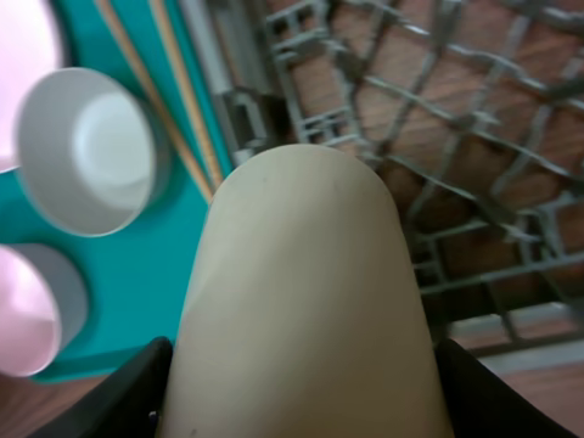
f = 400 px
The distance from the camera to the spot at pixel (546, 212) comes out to 235 mm.
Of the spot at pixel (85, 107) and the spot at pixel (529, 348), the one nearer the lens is the spot at pixel (529, 348).
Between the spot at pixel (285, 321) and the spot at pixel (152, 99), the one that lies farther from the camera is the spot at pixel (152, 99).
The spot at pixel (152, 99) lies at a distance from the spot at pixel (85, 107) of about 55 mm.
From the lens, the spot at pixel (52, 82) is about 285 mm away.
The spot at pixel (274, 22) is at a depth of 262 mm.
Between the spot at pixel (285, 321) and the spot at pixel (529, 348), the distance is 154 mm.
